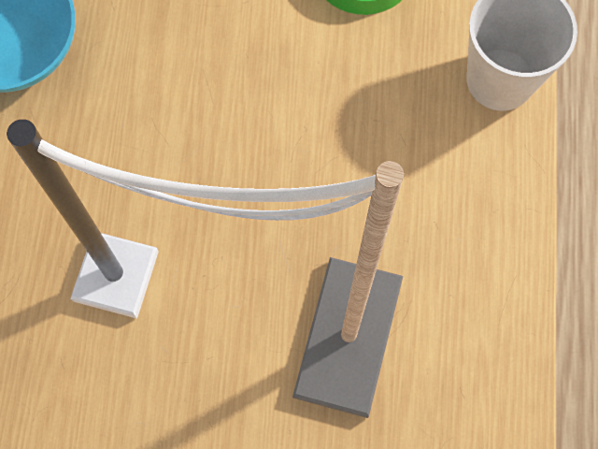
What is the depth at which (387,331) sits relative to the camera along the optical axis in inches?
31.77

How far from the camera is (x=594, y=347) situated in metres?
1.683

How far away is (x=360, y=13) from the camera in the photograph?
35.55 inches

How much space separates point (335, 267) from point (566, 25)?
26.1cm

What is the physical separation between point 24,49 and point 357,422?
1.381 feet

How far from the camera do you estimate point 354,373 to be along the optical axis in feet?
2.615

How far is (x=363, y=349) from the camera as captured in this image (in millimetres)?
803

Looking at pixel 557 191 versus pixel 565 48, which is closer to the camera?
pixel 565 48

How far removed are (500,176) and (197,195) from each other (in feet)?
1.238

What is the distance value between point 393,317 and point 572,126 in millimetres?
1077

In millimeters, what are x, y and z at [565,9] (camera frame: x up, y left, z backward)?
(166, -207, -805)

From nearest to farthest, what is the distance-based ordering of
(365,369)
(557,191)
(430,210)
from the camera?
(365,369)
(430,210)
(557,191)

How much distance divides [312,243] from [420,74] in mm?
177

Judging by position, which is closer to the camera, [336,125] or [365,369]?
[365,369]

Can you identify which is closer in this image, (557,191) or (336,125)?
(336,125)

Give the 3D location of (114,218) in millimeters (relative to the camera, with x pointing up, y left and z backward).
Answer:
(5, 151, -849)

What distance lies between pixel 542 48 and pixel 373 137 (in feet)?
0.514

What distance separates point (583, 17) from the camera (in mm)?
1859

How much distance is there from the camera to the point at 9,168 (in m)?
0.861

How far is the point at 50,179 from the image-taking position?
1.944ft

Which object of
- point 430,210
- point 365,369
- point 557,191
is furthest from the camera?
point 557,191

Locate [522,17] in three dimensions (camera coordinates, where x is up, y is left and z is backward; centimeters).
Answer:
(16.9, -18.2, -84.6)

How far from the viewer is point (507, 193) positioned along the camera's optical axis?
85.7cm
